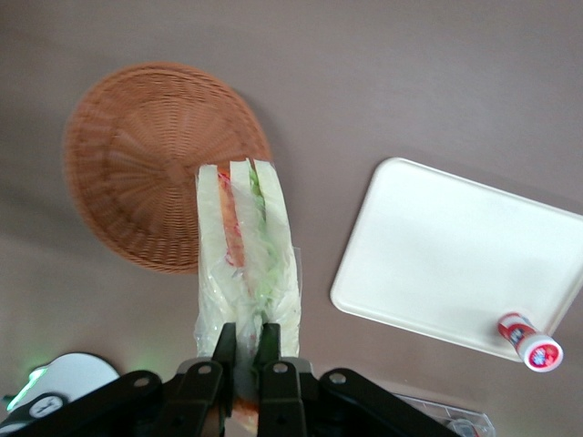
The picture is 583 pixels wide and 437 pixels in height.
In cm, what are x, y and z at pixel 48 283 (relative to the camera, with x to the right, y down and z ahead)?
(-42.5, 10.5, 60.9)

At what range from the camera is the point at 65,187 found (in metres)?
0.559

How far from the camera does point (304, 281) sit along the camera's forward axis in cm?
59.0

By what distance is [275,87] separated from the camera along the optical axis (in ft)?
1.660

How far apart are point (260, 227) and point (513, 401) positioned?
28.01 inches

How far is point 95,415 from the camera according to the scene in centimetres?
9.2

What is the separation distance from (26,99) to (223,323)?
0.574 m

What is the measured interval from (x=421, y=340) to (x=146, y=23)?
2.157ft

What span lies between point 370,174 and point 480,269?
24.2 cm

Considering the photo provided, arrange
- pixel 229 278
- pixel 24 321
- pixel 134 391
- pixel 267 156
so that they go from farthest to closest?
pixel 24 321
pixel 267 156
pixel 229 278
pixel 134 391

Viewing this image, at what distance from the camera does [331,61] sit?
494 millimetres

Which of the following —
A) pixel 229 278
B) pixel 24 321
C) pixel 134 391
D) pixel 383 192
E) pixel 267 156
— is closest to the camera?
pixel 134 391

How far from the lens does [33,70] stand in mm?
512

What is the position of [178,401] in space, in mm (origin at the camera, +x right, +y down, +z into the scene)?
(-31, 48, 93)

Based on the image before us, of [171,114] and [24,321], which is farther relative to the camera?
[24,321]

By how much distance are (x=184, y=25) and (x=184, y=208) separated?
25.9 centimetres

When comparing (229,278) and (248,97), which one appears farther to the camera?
(248,97)

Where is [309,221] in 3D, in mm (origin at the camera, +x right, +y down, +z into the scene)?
(24, -2, 561)

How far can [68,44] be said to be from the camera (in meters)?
0.500

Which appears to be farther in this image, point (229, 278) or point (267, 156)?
point (267, 156)

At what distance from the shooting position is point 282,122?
0.519m

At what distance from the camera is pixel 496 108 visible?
503 mm

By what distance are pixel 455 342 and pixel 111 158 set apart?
637 millimetres
